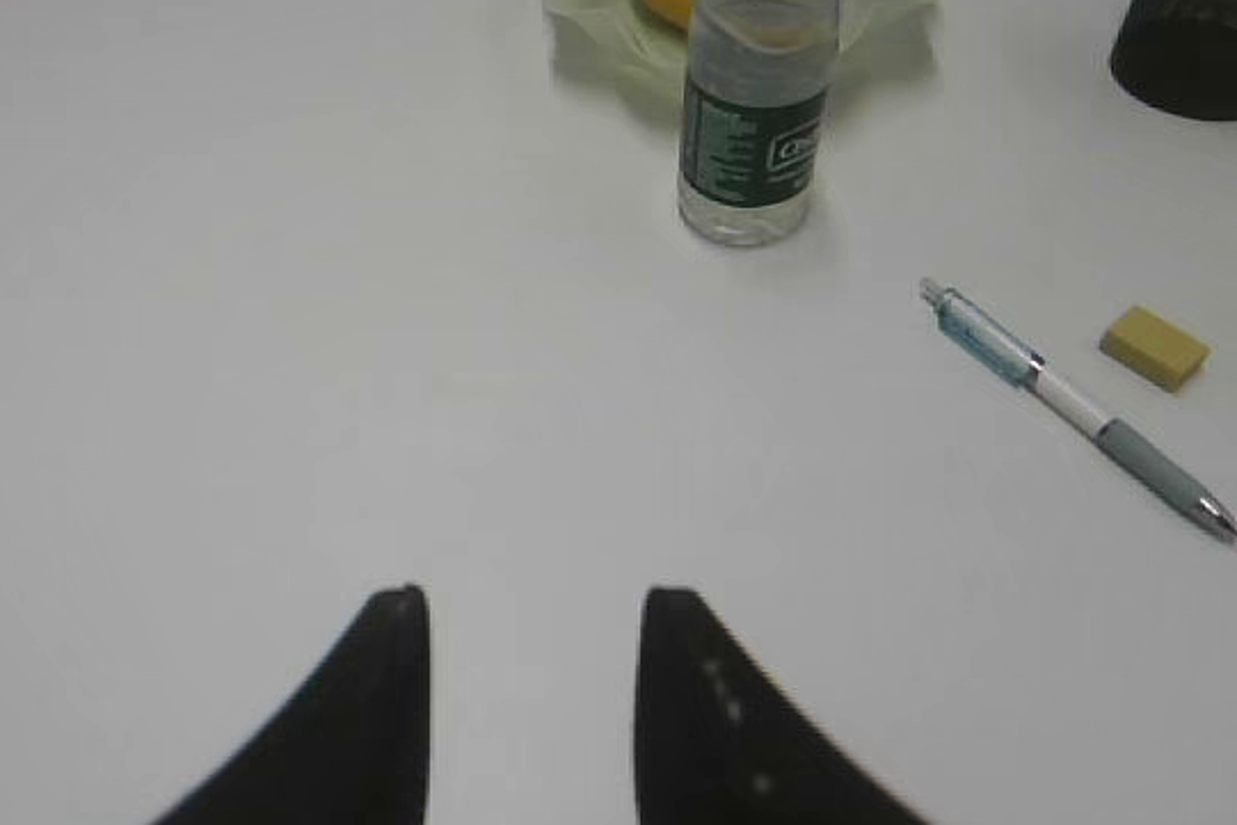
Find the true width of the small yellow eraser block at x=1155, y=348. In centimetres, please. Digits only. 2.5
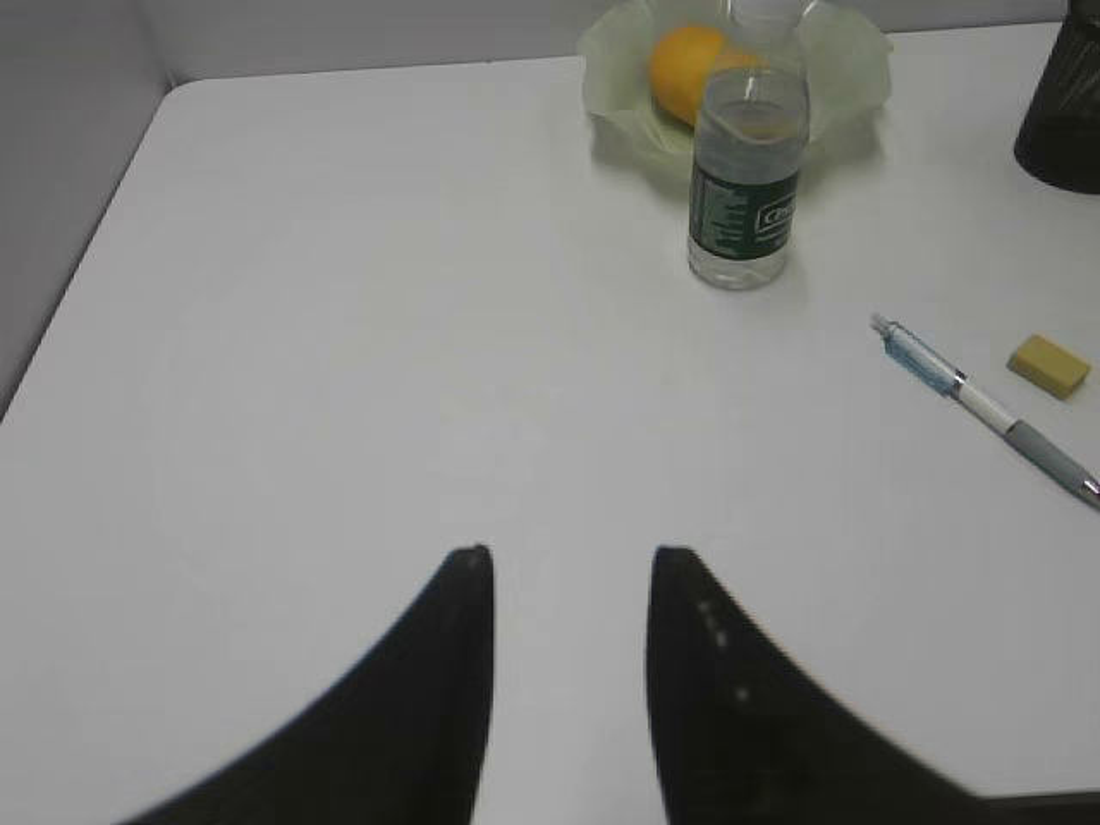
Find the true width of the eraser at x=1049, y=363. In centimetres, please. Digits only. 2.4
